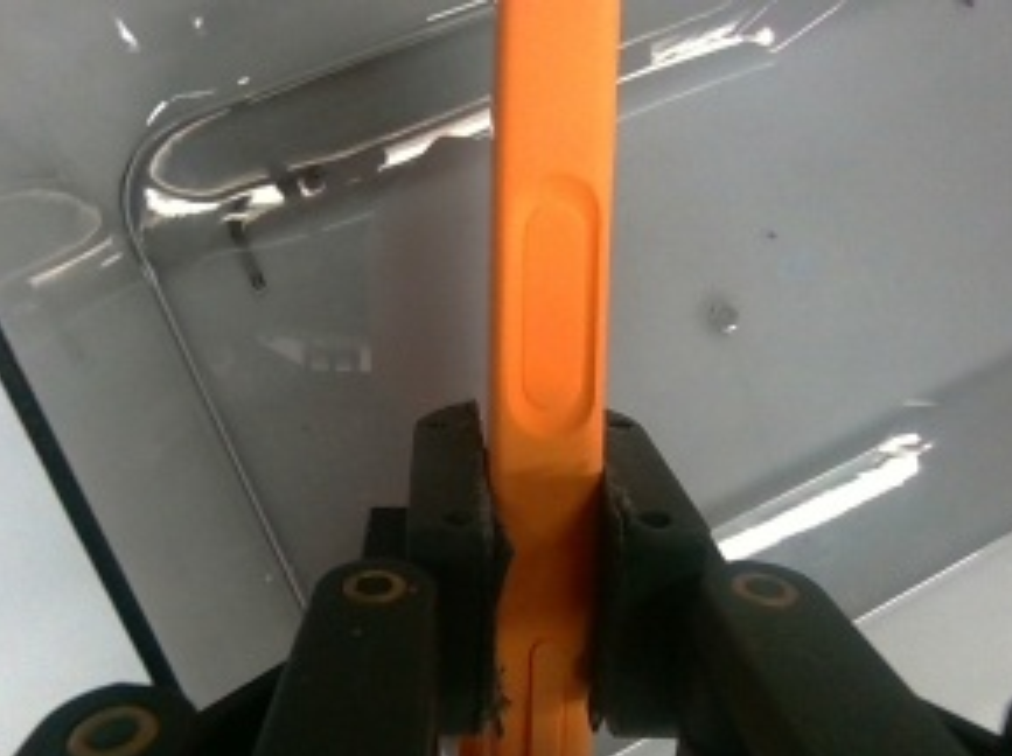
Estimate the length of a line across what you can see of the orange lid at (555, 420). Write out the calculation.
Actual span ≈ 1.3 cm
Opposite edges: (490, 418), (605, 422)
Span in the image = √((605 − 490)² + (422 − 418)²) = 115 px
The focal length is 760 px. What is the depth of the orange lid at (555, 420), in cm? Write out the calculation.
Distance = focal length × actual span ÷ span in the image = 760 × 1.3 ÷ 115 = 8.6 cm
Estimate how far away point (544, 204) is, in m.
0.081
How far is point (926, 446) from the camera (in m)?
0.190
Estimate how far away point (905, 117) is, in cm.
18.5
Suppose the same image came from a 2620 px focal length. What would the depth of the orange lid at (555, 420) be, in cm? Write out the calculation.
Distance = focal length × actual span ÷ span in the image = 2620 × 1.3 ÷ 115 = 29.6 cm
